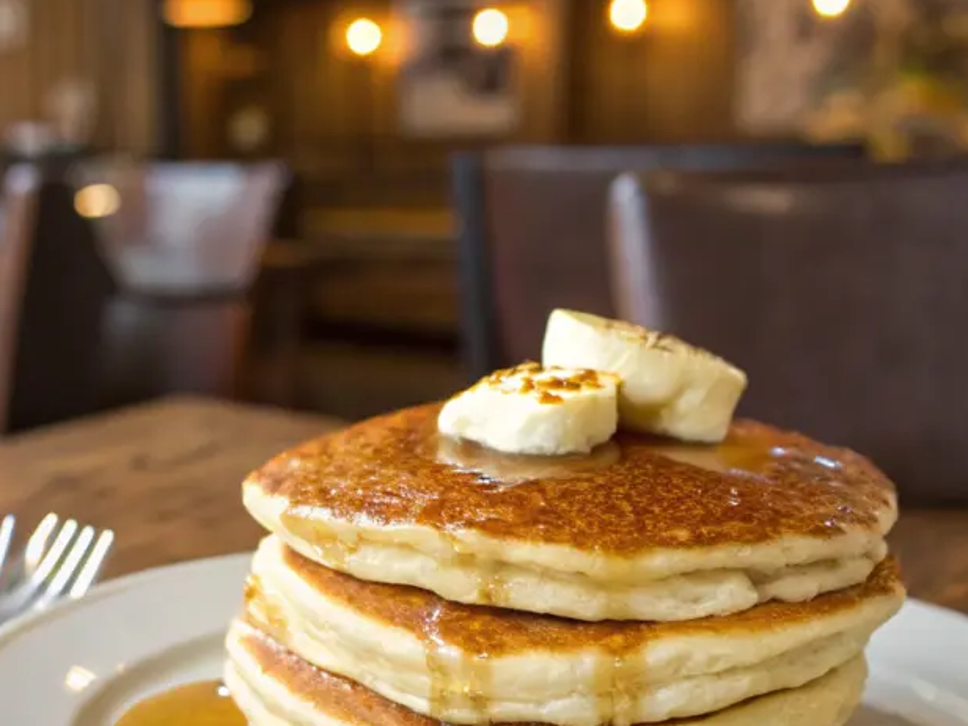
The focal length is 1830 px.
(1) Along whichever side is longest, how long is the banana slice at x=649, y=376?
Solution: 0.042 m
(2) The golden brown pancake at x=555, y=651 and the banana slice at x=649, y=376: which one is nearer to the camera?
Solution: the golden brown pancake
